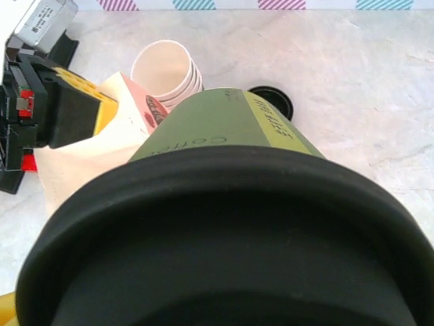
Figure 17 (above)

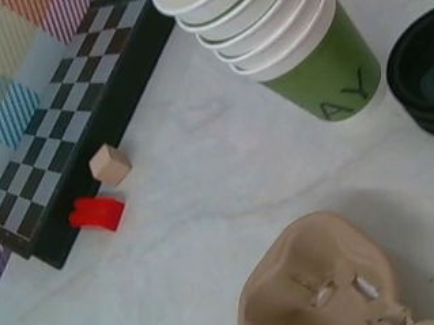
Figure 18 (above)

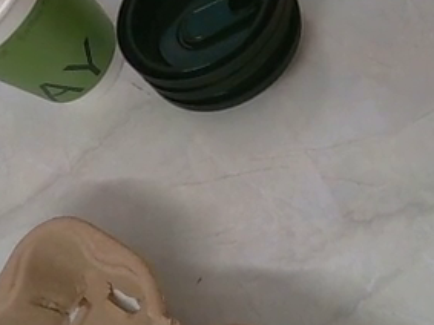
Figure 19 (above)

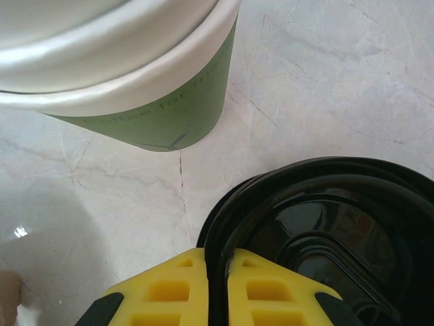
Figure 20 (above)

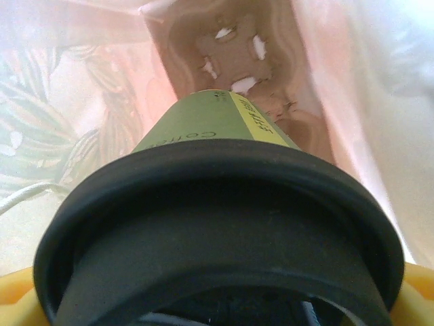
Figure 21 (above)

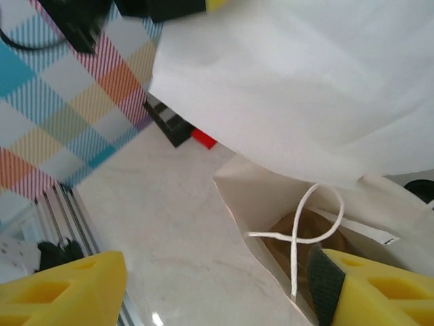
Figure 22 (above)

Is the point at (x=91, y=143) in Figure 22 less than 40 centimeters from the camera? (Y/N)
N

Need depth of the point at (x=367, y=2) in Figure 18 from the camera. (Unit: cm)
45.9 centimeters

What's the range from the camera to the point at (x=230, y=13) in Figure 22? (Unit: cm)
15.5 centimeters

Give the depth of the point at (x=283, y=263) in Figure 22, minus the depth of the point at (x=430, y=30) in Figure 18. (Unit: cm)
8.4 centimeters

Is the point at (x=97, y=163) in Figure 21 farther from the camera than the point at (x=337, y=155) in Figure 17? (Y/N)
N

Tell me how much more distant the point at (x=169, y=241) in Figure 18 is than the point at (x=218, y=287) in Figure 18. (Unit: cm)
6.9 centimeters

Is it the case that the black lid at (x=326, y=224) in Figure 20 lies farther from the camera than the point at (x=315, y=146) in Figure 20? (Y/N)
N

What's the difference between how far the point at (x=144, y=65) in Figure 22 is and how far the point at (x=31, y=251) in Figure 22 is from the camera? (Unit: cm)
28.1 centimeters

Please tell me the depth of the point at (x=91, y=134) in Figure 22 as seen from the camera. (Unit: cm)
72.8 centimeters

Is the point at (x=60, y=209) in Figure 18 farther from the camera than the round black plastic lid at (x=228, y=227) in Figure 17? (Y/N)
Y

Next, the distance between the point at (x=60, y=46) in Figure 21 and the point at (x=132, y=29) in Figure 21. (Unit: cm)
7.9 centimeters

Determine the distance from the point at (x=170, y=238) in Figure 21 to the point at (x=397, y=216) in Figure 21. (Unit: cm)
34.1 centimeters

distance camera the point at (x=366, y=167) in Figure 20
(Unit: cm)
9.2 centimeters

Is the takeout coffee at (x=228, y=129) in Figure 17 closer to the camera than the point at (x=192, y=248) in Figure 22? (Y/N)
Y

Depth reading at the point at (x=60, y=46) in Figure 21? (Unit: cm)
27.5 centimeters

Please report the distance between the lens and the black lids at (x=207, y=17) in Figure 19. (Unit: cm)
32.8 centimeters

